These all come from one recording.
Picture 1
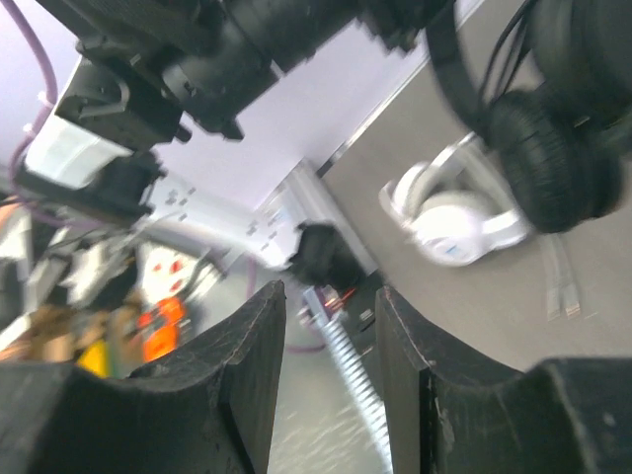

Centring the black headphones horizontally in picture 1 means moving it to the left.
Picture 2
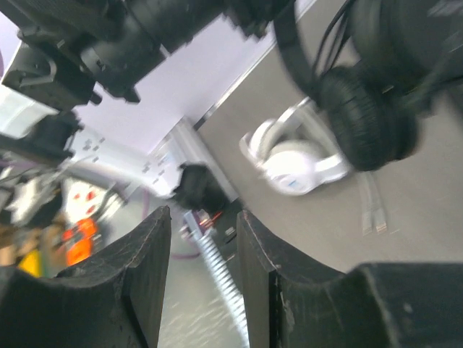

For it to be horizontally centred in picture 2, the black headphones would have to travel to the left.
